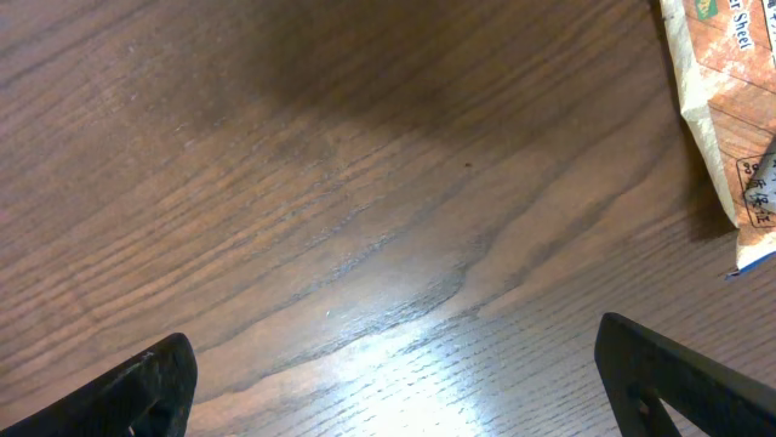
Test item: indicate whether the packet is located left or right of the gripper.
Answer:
Right.
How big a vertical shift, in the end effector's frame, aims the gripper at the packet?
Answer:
Up: 74 millimetres.
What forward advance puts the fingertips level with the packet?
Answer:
89 millimetres.
